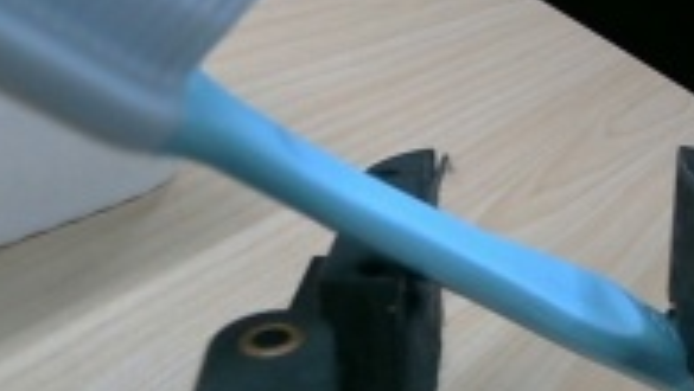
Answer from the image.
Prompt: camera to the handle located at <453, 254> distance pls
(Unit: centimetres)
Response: Maybe 8.0 centimetres.

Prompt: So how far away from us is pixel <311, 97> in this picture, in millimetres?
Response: 363 millimetres.

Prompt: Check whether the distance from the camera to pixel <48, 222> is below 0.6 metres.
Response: yes

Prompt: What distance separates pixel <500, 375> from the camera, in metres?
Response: I'd estimate 0.265 metres.

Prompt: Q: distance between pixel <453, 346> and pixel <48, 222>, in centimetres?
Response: roughly 13.5 centimetres

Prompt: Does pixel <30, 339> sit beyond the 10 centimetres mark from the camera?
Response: yes

